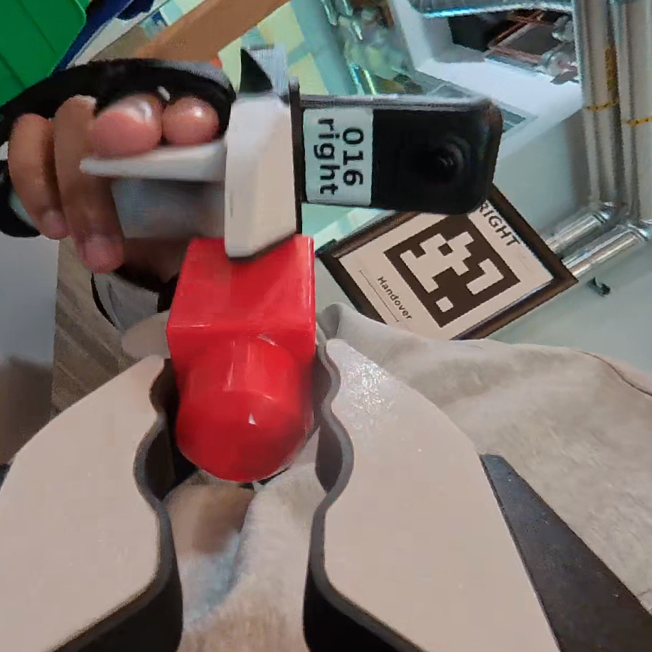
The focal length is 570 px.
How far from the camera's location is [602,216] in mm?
3346

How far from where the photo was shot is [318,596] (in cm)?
6.9

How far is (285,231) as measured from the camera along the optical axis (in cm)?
13.8

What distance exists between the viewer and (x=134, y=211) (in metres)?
0.202

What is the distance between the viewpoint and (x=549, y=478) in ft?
1.149

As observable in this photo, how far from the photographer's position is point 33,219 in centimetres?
21.5

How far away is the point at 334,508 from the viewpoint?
0.082 meters
